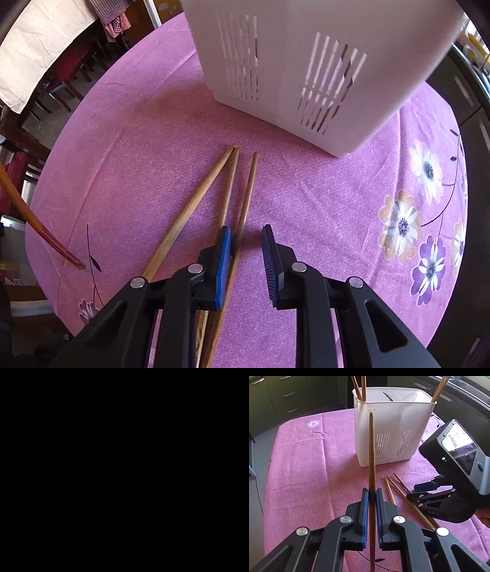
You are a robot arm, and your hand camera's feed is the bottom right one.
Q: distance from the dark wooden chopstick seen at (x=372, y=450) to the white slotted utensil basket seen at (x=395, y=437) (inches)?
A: 5.0 inches
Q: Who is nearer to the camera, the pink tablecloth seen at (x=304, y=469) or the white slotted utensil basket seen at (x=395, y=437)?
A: the white slotted utensil basket
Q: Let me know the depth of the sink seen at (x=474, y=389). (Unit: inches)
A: 28.1 inches
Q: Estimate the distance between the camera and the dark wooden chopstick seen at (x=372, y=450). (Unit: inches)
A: 5.6 inches
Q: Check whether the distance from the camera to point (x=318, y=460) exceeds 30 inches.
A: no
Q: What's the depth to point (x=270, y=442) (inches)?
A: 52.0 inches
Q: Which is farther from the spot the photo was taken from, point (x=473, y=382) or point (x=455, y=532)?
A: point (x=473, y=382)
